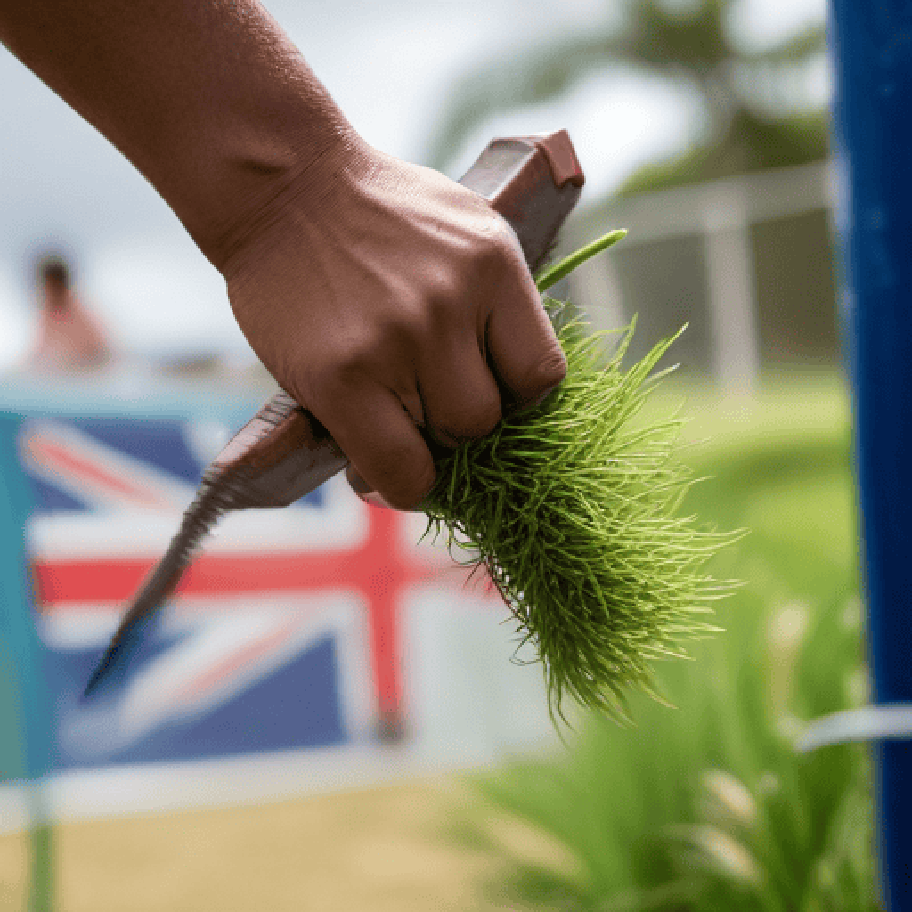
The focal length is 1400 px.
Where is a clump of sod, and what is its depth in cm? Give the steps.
Position in the image: (585, 521)
Endpoints: (553, 268), (613, 716)
Apparent size = sqrt((613 - 553)^2 + (716 - 268)^2) = 452 px
Real size: about 16.0 cm
Depth = focal length * real size / apparent size = 1400 * 16.0 / 452 = 49.6 cm
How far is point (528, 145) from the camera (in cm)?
46.1
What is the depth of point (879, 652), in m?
0.58
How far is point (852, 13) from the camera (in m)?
0.56
